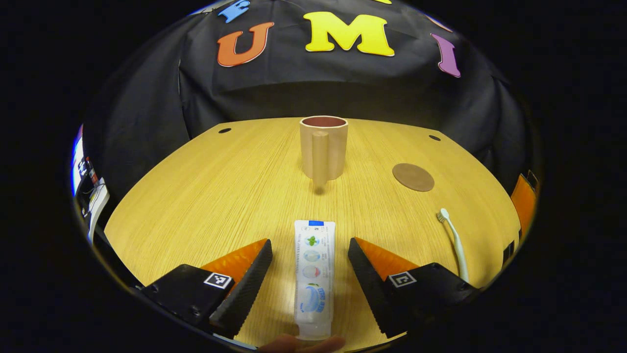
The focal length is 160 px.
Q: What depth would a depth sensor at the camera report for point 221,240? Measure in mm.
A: Looks like 152 mm.
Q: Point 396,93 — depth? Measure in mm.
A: 450 mm.
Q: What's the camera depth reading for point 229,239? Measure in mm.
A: Depth: 154 mm.
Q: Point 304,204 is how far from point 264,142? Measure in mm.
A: My estimate is 249 mm.
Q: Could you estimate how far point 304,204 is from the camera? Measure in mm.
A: That's 203 mm.
